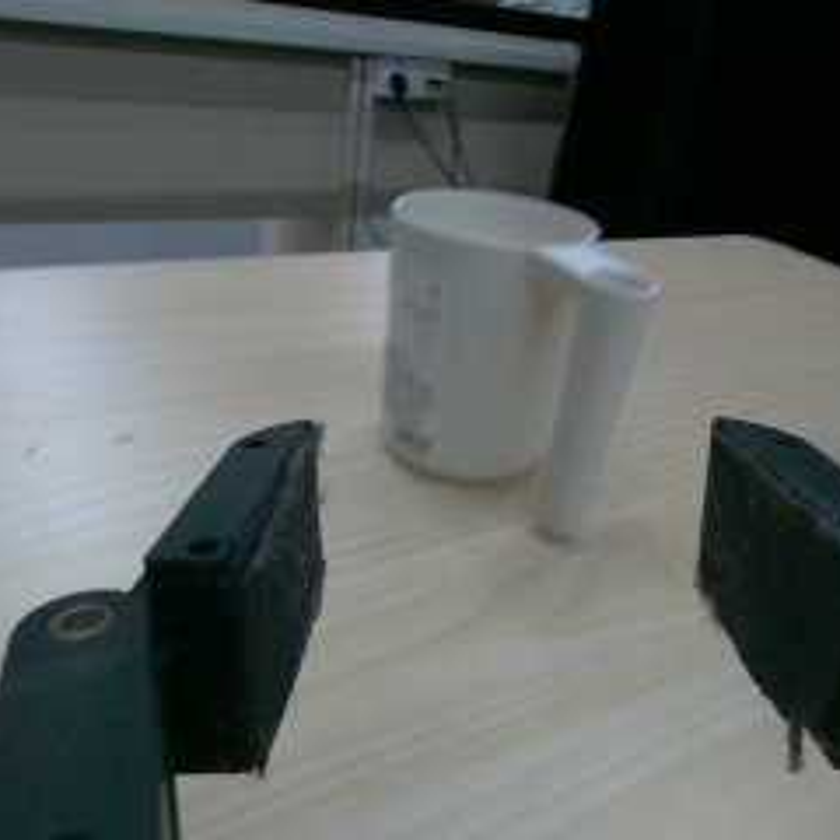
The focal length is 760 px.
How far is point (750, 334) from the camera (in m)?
0.481
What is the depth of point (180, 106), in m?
1.356
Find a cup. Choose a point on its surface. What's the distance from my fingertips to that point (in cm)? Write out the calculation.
Where the fingertips would meet: at (523, 462), depth ≈ 11.2 cm
Cup: at (519, 306), depth ≈ 24.9 cm
Ahead = object depth - fingertip depth = 24.9 - 11.2 = 13.7 cm
Right of the fingertips ≈ 1.2 cm
Down from the fingertips ≈ -4.3 cm
Distance = √(ahead² + right² + down²) = √(13.7² + 1.2² + (-4.3)²) = 14.4 cm
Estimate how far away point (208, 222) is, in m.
1.488
